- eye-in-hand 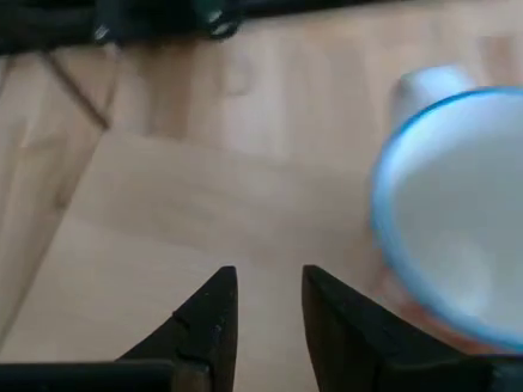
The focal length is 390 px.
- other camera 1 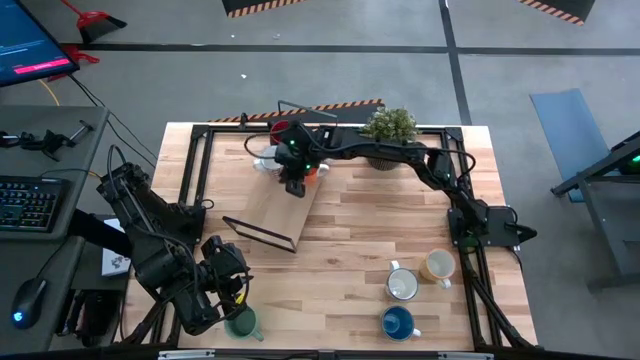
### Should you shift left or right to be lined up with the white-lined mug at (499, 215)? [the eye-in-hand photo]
right

